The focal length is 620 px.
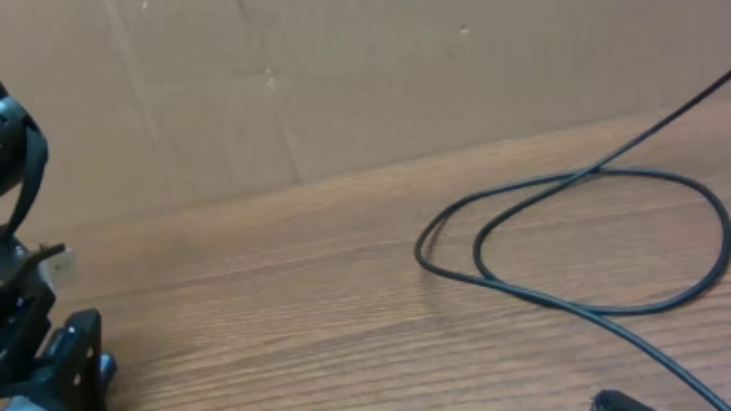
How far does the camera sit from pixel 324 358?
1.317 feet

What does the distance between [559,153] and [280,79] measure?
0.886ft

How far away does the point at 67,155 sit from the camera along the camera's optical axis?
0.674 m

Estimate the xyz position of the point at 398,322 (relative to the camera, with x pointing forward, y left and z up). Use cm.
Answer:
(41.5, -2.1, -7.6)

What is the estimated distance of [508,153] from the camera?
1.933 feet

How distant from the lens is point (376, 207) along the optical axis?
565 mm

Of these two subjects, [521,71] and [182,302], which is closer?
[182,302]

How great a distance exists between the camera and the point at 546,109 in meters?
0.605

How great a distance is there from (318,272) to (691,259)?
0.827ft

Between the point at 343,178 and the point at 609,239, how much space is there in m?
0.279

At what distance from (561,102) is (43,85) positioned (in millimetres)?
534

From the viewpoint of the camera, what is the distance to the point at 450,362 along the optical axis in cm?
37.2

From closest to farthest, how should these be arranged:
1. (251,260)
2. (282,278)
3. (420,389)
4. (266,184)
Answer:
(420,389)
(282,278)
(251,260)
(266,184)

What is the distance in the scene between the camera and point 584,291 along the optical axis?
39.8 centimetres

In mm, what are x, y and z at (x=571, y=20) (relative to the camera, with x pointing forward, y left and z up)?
(568, -178, 163)

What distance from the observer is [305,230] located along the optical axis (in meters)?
0.560

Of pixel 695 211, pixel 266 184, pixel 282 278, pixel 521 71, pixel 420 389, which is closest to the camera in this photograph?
pixel 420 389

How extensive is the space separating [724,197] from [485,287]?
0.173 meters

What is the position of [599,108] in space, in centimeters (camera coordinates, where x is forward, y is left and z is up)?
(60.1, -21.3, 9.0)

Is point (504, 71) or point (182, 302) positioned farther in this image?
point (504, 71)

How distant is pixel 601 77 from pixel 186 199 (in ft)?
1.440

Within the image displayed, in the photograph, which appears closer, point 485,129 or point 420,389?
point 420,389

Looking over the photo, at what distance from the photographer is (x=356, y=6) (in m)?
0.578
